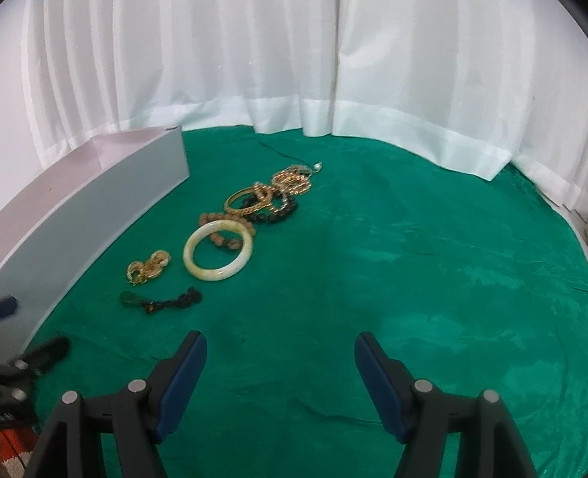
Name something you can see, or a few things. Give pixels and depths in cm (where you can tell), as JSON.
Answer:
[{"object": "strand", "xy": [163, 304]}, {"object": "box", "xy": [89, 223], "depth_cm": 23.6}]

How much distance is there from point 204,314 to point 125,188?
21.5cm

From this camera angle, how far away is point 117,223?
0.944ft

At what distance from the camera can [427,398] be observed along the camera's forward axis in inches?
2.36

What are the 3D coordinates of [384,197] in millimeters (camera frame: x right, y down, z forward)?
(139, -67, 375)

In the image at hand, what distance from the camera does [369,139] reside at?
1.845 ft

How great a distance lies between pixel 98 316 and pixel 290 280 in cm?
21.8

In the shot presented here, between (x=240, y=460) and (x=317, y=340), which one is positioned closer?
(x=240, y=460)

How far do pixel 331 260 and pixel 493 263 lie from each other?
0.794 feet

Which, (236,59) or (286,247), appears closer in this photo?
(286,247)

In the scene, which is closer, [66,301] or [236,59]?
[66,301]

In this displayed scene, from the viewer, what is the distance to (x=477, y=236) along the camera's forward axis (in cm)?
31.6

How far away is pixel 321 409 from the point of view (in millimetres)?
163

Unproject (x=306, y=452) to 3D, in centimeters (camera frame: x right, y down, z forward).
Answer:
(1.2, 15.4, 13.7)

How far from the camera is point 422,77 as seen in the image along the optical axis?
1.395 ft

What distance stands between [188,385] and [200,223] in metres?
0.264

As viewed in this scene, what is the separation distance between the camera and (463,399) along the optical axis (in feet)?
0.196

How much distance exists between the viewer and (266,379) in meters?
0.180
